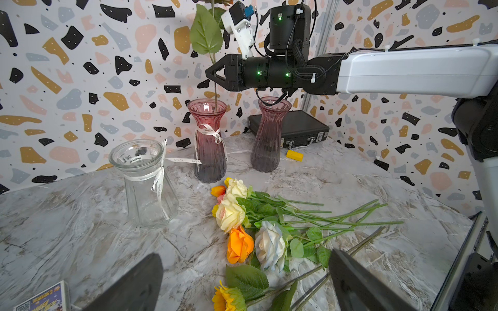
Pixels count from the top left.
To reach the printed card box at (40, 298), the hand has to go left.
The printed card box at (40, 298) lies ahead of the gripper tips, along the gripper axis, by one hundred three millimetres.
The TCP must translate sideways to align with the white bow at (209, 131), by ninety millimetres left.
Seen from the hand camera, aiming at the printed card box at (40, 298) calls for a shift down.
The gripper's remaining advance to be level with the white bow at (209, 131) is three hundred sixty millimetres.
